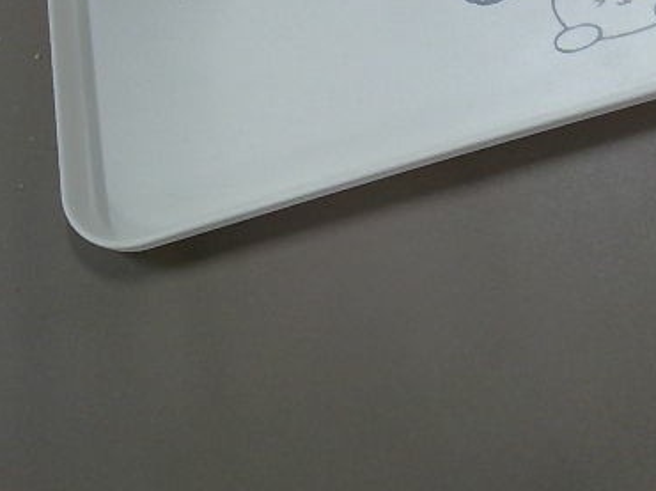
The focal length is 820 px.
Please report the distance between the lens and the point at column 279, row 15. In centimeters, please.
37.9
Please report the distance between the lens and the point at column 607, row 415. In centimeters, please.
27.9
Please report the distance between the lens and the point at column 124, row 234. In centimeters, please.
35.2
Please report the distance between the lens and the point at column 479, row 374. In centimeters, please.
29.5
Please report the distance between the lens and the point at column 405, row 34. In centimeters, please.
35.8
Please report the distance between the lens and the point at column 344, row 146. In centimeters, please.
34.4
